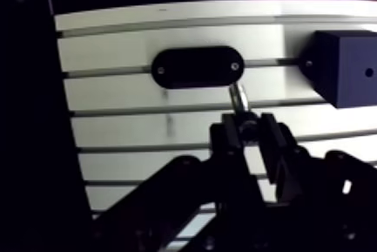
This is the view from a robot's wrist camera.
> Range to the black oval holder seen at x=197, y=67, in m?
~0.369 m
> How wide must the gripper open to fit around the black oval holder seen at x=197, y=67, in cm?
~4.4 cm
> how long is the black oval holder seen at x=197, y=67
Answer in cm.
~10.6 cm
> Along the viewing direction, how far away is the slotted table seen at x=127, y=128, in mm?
~405 mm
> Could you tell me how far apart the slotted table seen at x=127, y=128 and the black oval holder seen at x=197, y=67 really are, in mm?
~116 mm
